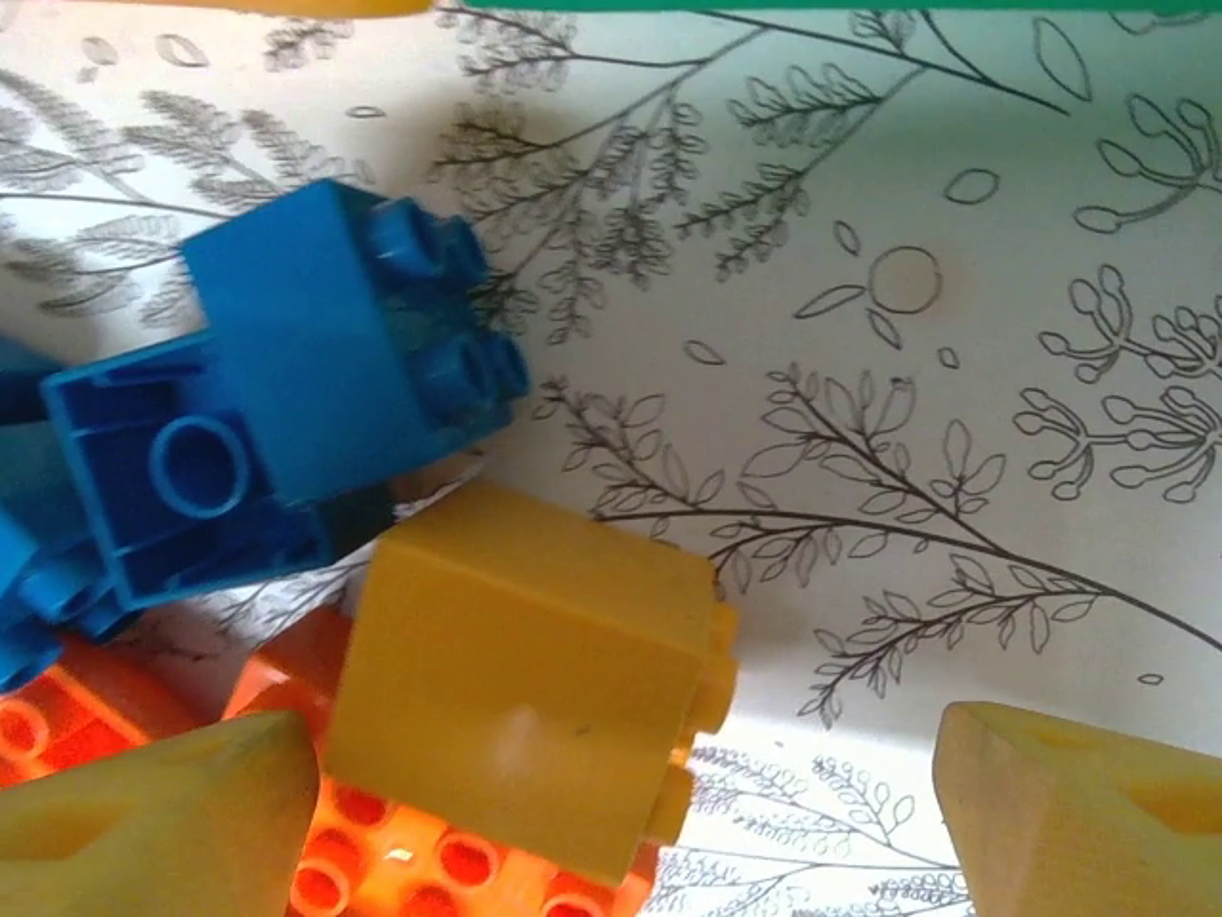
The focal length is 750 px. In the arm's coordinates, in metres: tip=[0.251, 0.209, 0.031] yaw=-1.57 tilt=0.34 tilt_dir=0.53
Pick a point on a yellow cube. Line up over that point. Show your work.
Yellow cube: pixel (524, 698)
Where the gripper would land: (626, 742)
Offset right in the picture ~ -0.009 m
Offset up in the picture ~ 0.011 m
Picture right, in the arm's axes = (cos(yaw), sin(yaw)) = (cos(-1.57), sin(-1.57)) = (0.001, -1.000)
Picture up, in the arm's axes = (-sin(yaw), cos(yaw)) = (1.000, 0.001)
Move = offset right * picture right + offset up * picture up = -0.009 * (0.001, -1.000) + 0.011 * (1.000, 0.001) = (0.011, 0.009) m
Target = tip + move = (0.251, 0.209) + (0.011, 0.009) = (0.262, 0.218) m
Length of the move = sqrt(0.011**2 + 0.009**2) = 0.014 m
Lined up before the move (within 0.02 m)? 0.014 < 0.02, so yes
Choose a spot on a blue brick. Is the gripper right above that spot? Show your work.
Blue brick: pixel (287, 409)
Where the gripper would land: (626, 742)
Offset right in the picture ~ -0.034 m
Offset up in the picture ~ 0.043 m
Picture right, in the arm's axes = (cos(yaw), sin(yaw)) = (cos(-1.57), sin(-1.57)) = (0.001, -1.000)
Picture up, in the arm's axes = (-sin(yaw), cos(yaw)) = (1.000, 0.001)
Move = offset right * picture right + offset up * picture up = -0.034 * (0.001, -1.000) + 0.043 * (1.000, 0.001) = (0.043, 0.034) m
Target = tip + move = (0.251, 0.209) + (0.043, 0.034) = (0.294, 0.243) m
Length of the move = sqrt(0.043**2 + 0.034**2) = 0.055 m
Lined up (within 0.02 m)? 0.055 >= 0.02, so no
